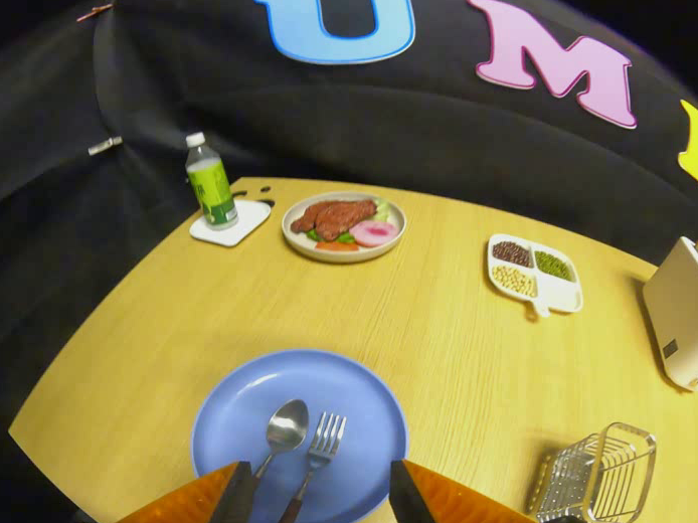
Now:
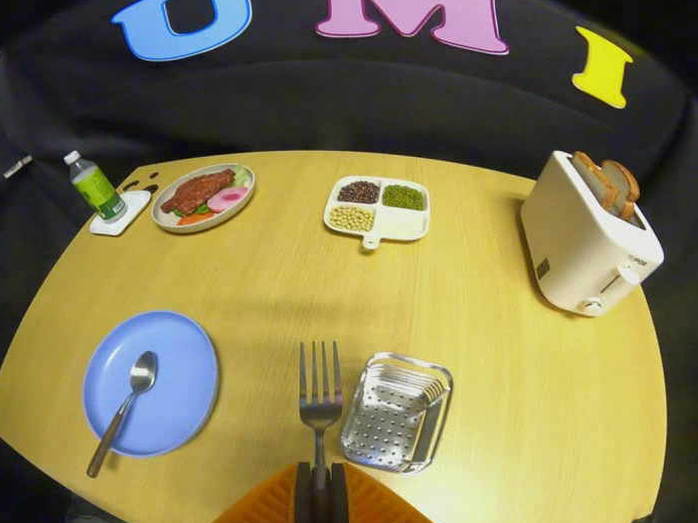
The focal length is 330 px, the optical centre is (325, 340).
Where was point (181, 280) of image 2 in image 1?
[330, 315]
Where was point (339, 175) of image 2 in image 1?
[486, 230]
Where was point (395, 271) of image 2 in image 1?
[559, 340]
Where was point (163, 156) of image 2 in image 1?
[274, 172]
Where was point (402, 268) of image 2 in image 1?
[564, 338]
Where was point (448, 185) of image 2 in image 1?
[580, 257]
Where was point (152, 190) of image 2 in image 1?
[269, 204]
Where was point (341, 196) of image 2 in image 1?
[497, 254]
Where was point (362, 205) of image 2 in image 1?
[521, 268]
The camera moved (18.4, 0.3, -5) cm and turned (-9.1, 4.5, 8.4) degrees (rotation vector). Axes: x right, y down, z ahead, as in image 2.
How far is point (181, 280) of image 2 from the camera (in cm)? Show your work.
In image 1: (330, 315)
Lens distortion: too large to triangulate
Depth ≈ 46.7 cm
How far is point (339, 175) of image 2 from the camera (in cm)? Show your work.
In image 1: (486, 230)
Lens distortion: too large to triangulate
Depth ≈ 55.8 cm
